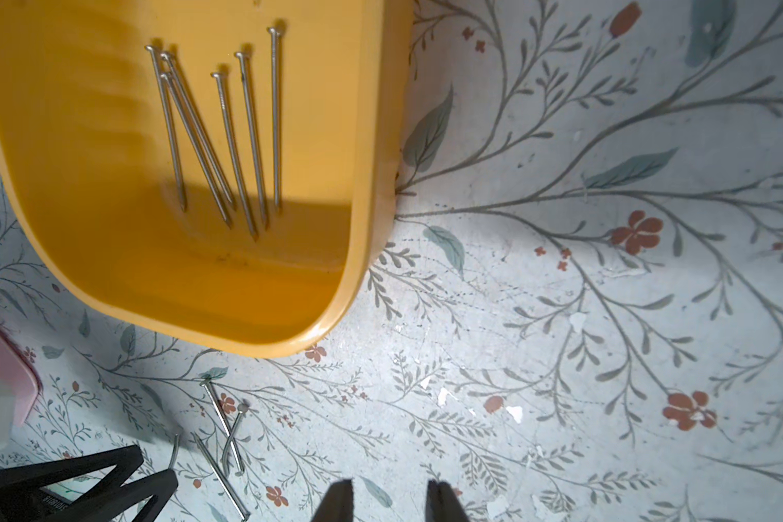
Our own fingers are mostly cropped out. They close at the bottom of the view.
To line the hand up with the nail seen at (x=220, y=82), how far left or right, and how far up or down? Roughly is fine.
Left by 0.08 metres and up by 0.10 metres

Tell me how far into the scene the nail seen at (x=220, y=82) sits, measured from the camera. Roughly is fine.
0.17 metres

